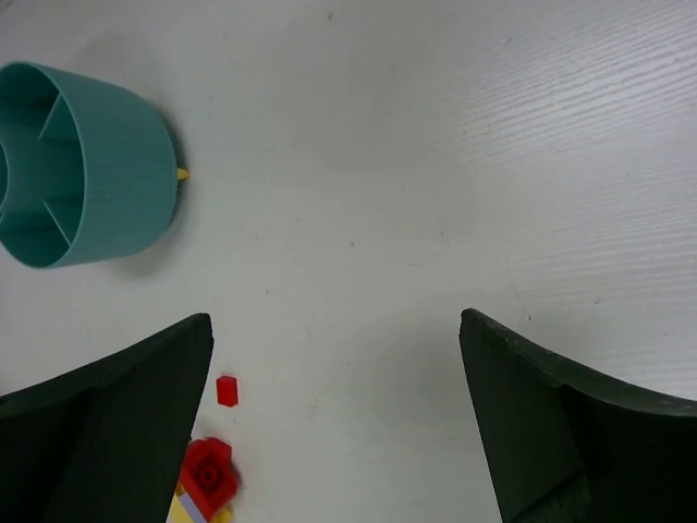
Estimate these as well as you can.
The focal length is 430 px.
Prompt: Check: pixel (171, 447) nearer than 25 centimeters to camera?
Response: yes

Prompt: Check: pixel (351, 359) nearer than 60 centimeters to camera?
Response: yes

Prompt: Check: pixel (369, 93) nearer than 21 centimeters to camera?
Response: no

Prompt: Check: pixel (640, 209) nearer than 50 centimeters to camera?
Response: yes

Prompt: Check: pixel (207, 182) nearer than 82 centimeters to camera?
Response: yes

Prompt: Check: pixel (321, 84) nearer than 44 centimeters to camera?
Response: yes

